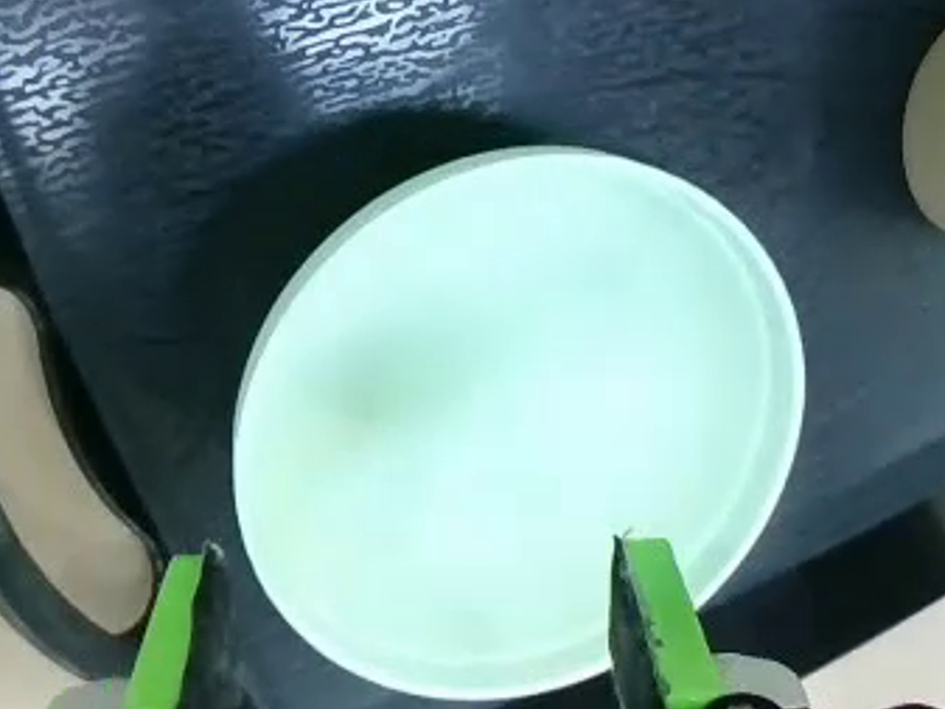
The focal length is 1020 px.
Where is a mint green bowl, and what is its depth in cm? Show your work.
Position in the image: (536, 360)
Endpoints: (264, 587), (763, 249)
Size in pixels = sqrt((763 - 264)^2 + (587 - 249)^2) = 603 px
Physical size ≈ 11.1 cm
Distance from the camera = focal length * physical size / size in pixels = 1020 * 11.1 / 603 = 18.8 cm
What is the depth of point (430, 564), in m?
0.202
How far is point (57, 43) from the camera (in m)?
0.186
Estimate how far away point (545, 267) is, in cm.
19.1
